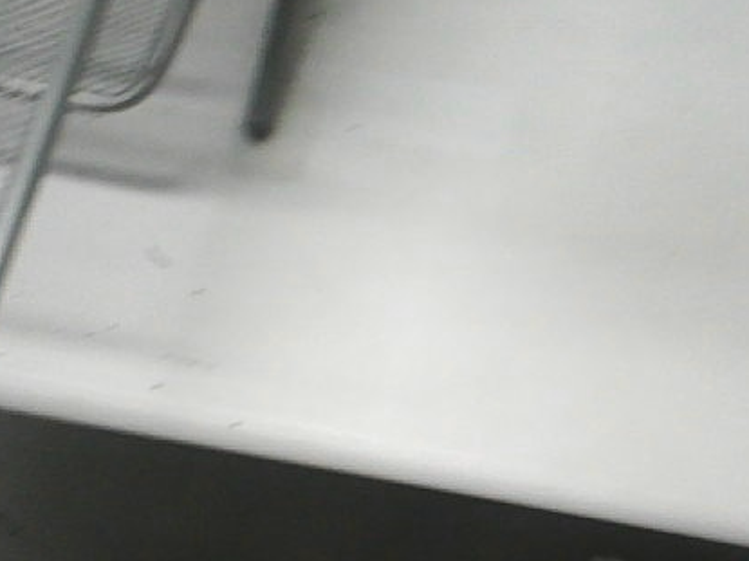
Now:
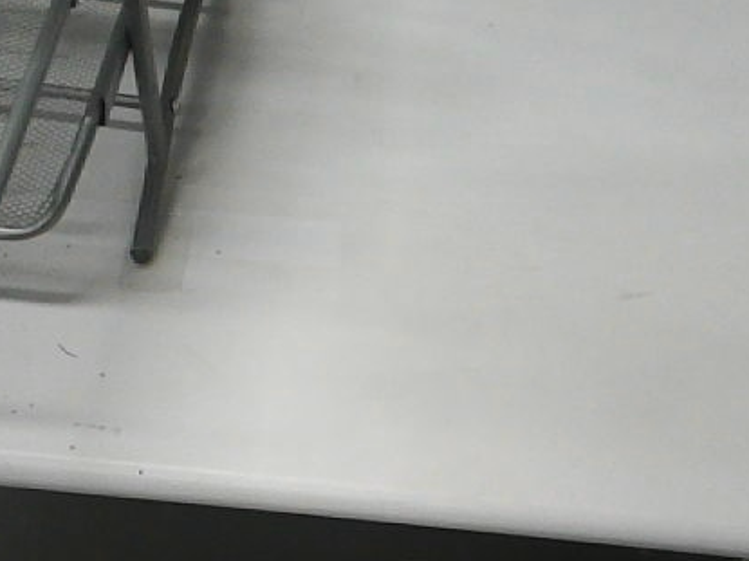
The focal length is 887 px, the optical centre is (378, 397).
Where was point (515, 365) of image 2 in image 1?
[716, 313]
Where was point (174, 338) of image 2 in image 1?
[281, 249]
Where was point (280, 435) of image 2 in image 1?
[408, 388]
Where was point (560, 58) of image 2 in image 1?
out of view
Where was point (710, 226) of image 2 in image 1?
out of view
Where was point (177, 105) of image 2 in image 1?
out of view
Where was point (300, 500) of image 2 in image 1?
[428, 474]
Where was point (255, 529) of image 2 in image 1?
hidden
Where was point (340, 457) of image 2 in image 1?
[481, 423]
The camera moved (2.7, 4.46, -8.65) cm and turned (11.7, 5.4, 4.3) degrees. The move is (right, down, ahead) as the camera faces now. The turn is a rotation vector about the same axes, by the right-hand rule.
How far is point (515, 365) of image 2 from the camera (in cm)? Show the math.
In image 1: (716, 313)
Lens distortion: small
Corrected for the turn = (716, 313) rotated by (-11.7, -5.4, -4.3) degrees = (623, 473)
Shift in x = 623 − 515 = 108 px
Pixels from centre = 623 − 378 = 245 px
Depth = (focal length × move right − pixels from centre × move ahead) ÷ shift = (887 × 2.7 − 245 × (-8.65)) ÷ 108 = (2394.9 − (-2119.25)) ÷ 108 = 4514.15 ÷ 108 = 41.8 cm
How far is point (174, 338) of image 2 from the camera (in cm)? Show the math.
In image 1: (281, 249)
Lens distortion: small
Corrected for the turn = (281, 249) rotated by (-11.7, -5.4, -4.3) degrees = (193, 441)
Shift in y = 441 − 338 = 103 px
Pixels from centre = 441 − 397 = 44 px
Depth = (focal length × move down − pixels from centre × move ahead) ÷ shift = (887 × 4.46 − 44 × (-8.65)) ÷ 103 = (3956.02 − (-380.6)) ÷ 103 = 4336.62 ÷ 103 = 42.1 cm
